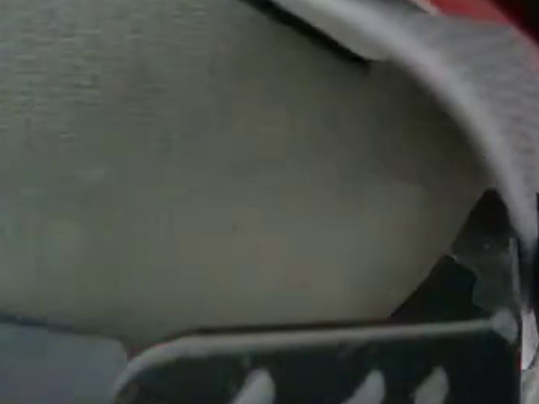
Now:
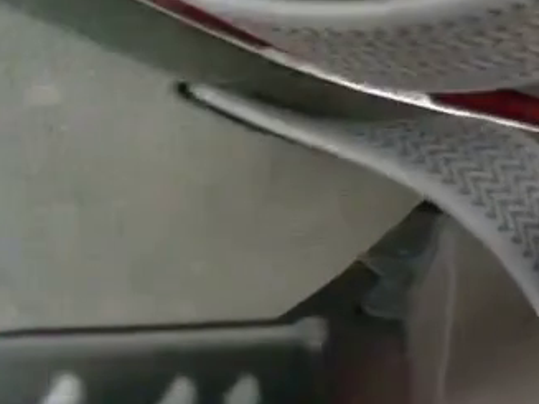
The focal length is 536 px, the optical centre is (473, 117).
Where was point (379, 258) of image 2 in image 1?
on the gripper
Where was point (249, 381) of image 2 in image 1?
on the gripper
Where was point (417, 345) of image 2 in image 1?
on the gripper
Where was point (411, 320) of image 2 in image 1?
on the gripper
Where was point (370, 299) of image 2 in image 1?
on the gripper
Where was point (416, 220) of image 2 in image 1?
on the gripper
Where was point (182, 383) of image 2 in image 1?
on the gripper
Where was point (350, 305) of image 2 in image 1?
on the gripper
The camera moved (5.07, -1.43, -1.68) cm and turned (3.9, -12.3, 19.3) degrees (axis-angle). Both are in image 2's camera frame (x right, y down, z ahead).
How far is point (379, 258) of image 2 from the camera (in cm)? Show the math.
In image 1: it moves with the camera, so can't triangulate
Estimated depth ≈ 7.6 cm
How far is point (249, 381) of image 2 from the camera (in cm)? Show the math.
In image 1: it moves with the camera, so can't triangulate
Estimated depth ≈ 3.6 cm
